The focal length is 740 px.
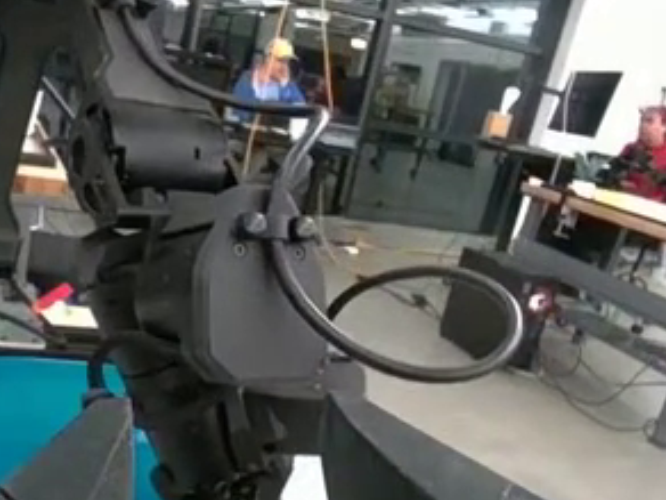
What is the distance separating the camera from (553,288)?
399.5cm

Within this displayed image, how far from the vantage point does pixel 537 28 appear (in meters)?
5.401

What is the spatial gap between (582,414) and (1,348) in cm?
347.0

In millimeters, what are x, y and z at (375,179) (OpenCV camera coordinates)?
(249, -464, 5201)

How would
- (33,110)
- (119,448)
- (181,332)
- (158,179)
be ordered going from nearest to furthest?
(119,448) < (181,332) < (158,179) < (33,110)

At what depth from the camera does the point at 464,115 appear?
528.8 centimetres

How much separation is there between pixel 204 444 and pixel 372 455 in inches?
10.37

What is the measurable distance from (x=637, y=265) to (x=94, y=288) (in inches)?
152.10

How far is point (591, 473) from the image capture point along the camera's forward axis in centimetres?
314.2

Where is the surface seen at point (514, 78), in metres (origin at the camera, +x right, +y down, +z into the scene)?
(1.150, -1.119, 5.385)

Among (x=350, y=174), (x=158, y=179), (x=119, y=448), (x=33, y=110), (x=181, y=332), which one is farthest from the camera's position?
(x=350, y=174)

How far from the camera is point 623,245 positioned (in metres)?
3.970

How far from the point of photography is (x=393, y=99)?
5.149 meters

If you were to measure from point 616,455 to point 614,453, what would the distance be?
0.073ft

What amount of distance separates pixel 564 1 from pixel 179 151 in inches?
215.63

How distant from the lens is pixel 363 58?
463.0 centimetres

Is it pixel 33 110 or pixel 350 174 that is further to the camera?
pixel 350 174

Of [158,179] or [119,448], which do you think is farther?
[158,179]

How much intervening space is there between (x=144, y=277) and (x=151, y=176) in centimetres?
5.7

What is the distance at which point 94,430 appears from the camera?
8.5cm

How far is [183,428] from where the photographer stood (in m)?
0.333

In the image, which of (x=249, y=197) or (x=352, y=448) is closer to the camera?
(x=352, y=448)

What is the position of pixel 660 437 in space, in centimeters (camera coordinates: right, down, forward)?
(146.9, 87.2, 371.9)
